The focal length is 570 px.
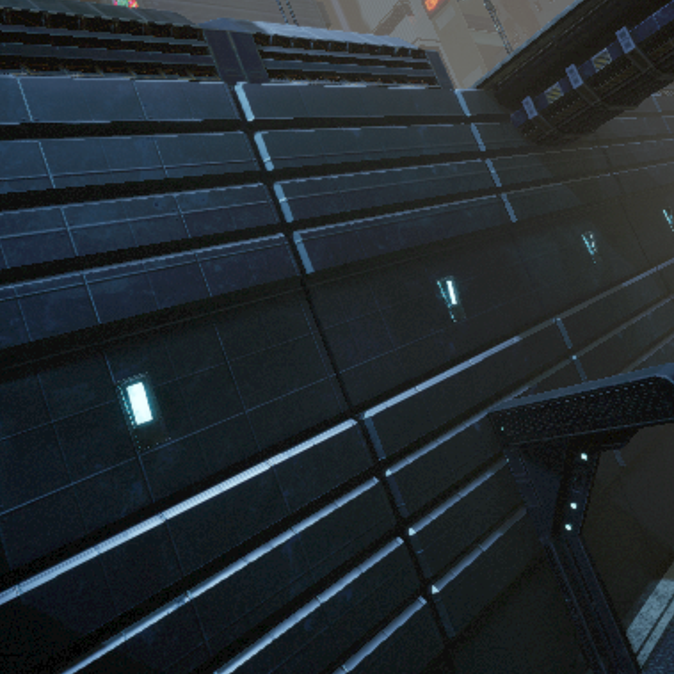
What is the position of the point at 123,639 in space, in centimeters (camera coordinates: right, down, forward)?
(-225, 320, 685)

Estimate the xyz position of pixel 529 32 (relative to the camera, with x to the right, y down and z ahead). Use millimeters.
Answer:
(22557, -35738, 61246)

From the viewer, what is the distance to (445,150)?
1207 cm

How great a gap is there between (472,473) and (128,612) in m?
5.70

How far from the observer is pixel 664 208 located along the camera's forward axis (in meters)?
17.9

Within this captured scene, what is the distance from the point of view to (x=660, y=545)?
504 inches

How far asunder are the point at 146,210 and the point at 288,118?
10.9 feet

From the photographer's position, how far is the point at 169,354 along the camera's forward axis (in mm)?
8034

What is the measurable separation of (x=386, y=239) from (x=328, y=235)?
1294 mm

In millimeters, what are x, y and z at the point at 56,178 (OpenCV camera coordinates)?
(-3603, -2089, 7574)

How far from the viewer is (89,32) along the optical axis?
884 centimetres

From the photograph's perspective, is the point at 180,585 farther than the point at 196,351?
No

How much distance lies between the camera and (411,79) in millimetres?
13015

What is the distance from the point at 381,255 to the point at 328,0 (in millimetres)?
52376

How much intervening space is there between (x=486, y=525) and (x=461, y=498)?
26.8 inches

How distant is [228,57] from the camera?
10.1m

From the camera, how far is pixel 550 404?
9463 millimetres

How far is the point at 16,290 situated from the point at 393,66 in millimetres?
9792

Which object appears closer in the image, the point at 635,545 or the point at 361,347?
the point at 361,347

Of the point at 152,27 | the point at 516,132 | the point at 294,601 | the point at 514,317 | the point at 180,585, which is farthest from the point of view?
the point at 516,132

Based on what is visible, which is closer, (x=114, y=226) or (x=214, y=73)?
(x=114, y=226)

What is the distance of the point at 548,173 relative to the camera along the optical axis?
14166 millimetres

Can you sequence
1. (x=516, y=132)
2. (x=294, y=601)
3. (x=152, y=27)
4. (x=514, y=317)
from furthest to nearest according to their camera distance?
(x=516, y=132), (x=514, y=317), (x=152, y=27), (x=294, y=601)
